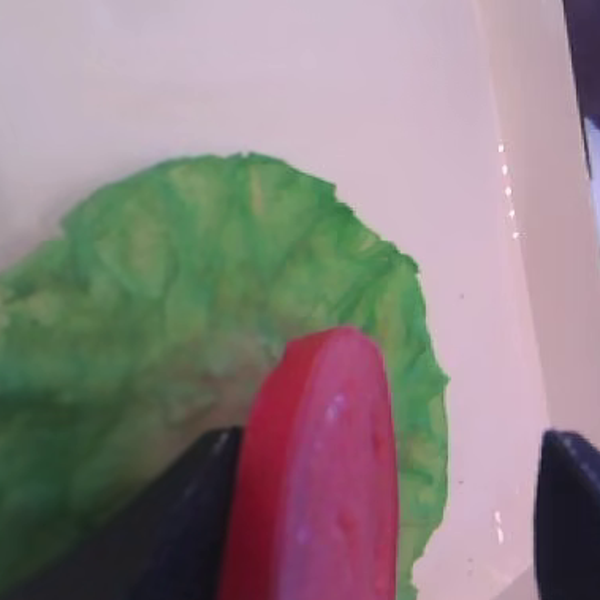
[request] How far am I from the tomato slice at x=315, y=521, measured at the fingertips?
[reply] 1.9 centimeters.
